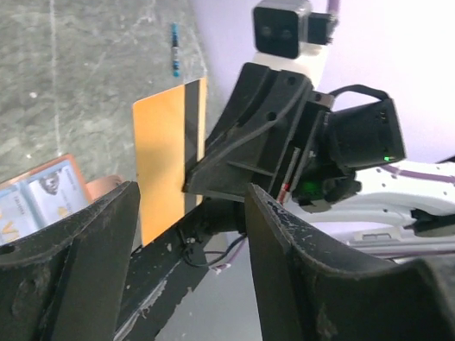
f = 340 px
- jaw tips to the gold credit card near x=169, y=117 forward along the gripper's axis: 0.036 metres
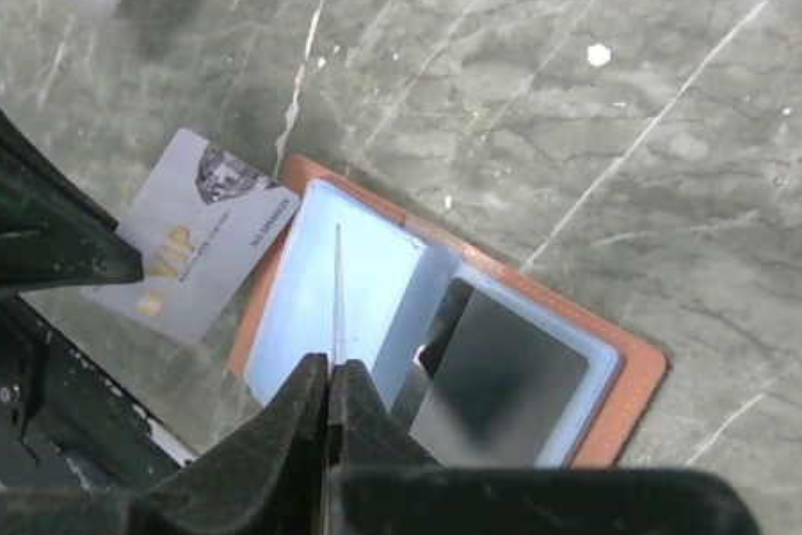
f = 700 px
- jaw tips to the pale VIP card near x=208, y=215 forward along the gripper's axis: 0.111 metres
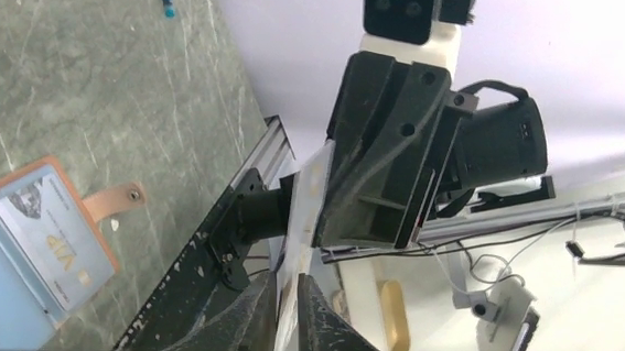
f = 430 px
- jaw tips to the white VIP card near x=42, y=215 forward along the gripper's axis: 0.111 metres
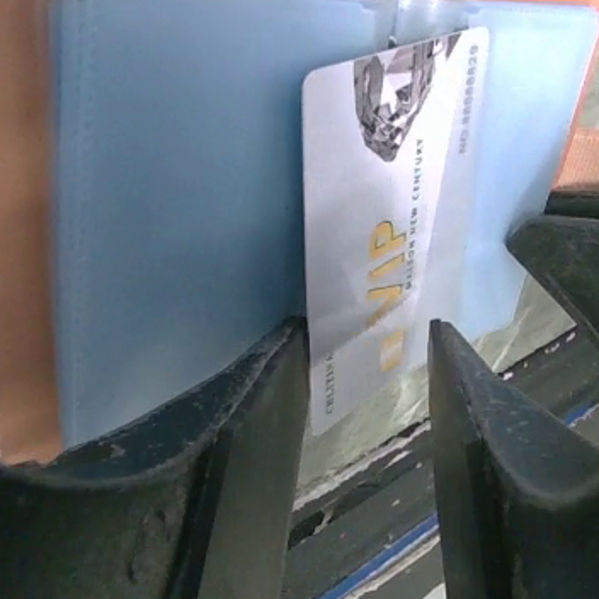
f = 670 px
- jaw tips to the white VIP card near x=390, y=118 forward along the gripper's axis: 0.024 metres
